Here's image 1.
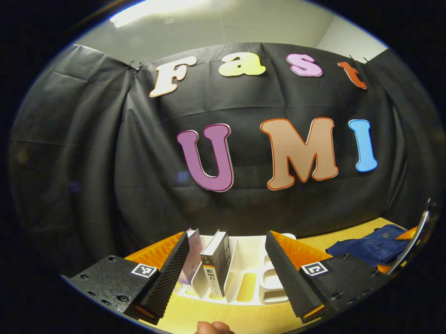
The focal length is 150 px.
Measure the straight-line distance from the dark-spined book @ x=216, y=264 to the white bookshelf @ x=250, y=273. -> about 239 mm
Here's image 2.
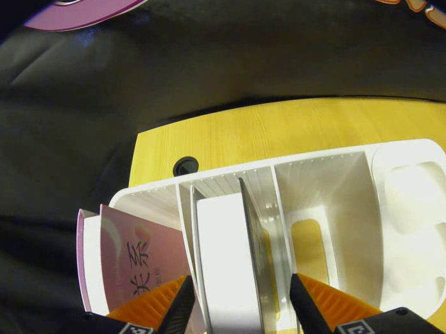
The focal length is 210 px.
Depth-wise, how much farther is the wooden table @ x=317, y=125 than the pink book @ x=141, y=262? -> about 242 mm
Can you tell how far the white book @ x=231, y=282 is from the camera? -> about 81 mm
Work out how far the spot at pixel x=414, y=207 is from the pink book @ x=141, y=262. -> about 244 mm
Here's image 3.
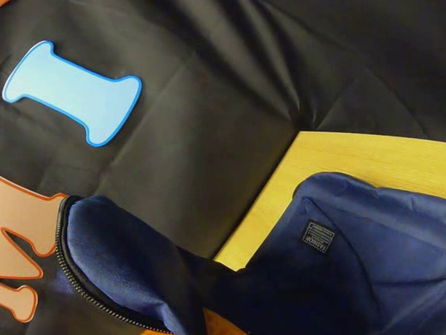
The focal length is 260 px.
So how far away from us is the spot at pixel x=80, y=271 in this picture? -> about 93 mm
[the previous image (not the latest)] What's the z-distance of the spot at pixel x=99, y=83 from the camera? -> about 258 mm
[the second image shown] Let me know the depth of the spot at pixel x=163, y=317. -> about 76 mm
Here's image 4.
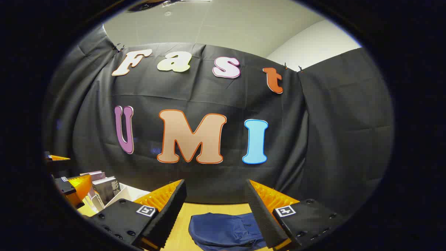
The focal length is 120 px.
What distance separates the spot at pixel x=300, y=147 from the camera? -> about 703 mm
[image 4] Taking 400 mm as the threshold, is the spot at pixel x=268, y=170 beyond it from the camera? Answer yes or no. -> yes
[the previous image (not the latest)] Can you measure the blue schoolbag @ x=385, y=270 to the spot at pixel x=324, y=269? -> about 70 mm
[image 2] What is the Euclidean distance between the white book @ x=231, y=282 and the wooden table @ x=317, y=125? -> about 383 mm
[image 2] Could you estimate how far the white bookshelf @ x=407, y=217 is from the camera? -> about 120 mm
